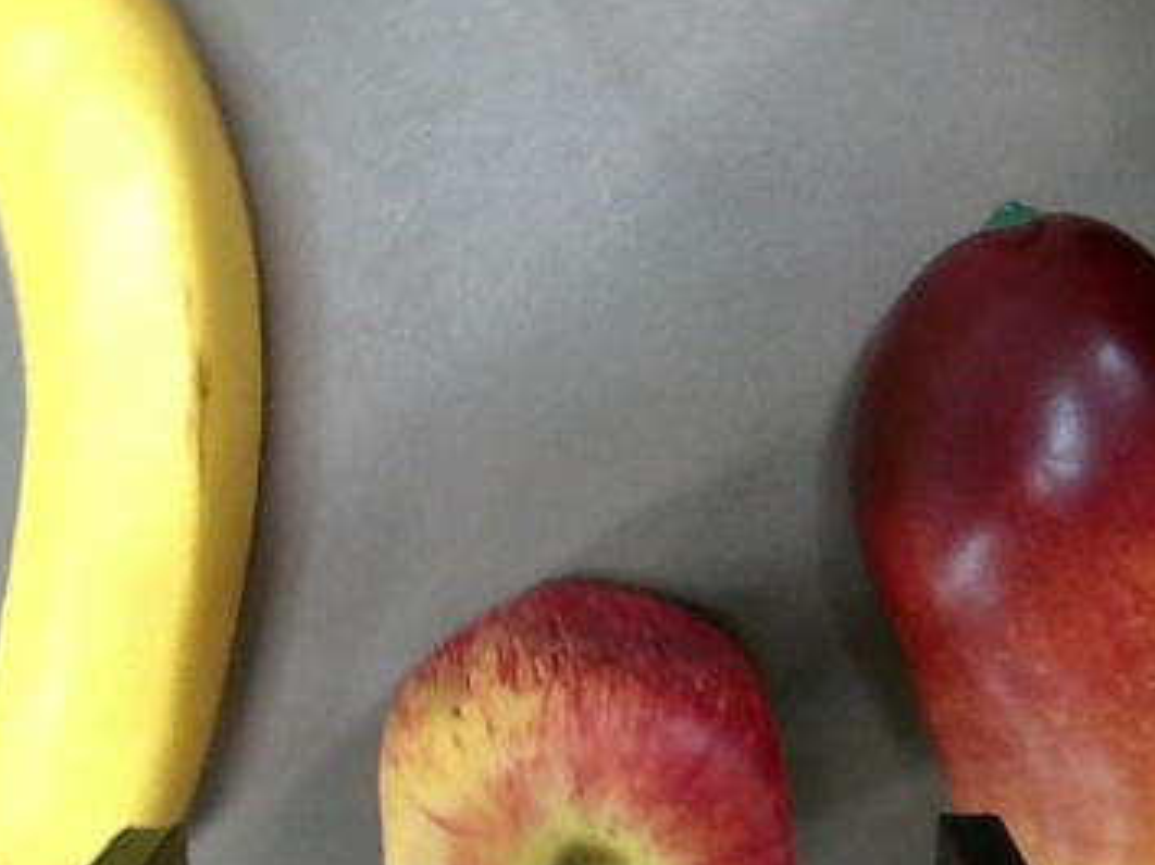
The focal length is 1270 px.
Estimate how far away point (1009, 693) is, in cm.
19.4
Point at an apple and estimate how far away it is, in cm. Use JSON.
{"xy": [582, 824], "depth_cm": 18.1}
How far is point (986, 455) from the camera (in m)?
0.19
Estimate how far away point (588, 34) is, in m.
0.23
